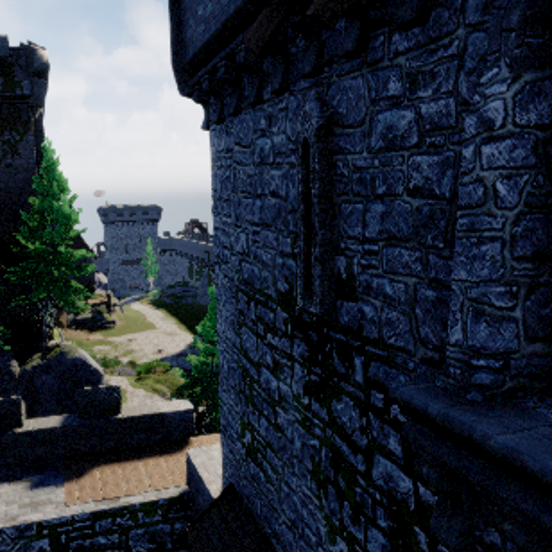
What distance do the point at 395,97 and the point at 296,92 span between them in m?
2.32

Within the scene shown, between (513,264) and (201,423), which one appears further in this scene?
(201,423)

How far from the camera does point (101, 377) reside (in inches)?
1476

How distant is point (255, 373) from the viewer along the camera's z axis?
32.7 ft

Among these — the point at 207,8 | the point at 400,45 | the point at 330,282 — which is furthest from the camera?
the point at 207,8

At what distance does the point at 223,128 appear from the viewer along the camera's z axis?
1071 centimetres

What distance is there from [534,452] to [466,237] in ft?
5.41

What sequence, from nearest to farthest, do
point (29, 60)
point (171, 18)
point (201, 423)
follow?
point (171, 18), point (29, 60), point (201, 423)

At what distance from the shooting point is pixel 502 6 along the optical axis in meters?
4.22

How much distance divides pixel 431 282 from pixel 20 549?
1305 cm

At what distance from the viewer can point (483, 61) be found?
14.9 feet

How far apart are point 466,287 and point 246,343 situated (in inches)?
243

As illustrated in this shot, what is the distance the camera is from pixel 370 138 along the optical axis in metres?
6.07

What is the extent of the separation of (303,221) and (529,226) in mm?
3373

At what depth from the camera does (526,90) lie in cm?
427

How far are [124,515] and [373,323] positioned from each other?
36.4 feet

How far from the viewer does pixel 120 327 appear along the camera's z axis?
76.8 m

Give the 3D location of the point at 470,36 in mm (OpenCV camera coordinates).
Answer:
(1500, -1873, 4637)

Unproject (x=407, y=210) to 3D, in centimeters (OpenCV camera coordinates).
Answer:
(122, -62, 556)

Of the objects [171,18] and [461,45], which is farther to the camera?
[171,18]

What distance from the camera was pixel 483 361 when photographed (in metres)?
4.51

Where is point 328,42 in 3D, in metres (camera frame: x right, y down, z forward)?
(0.59, -2.72, 6.73)

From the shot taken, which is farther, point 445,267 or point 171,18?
point 171,18
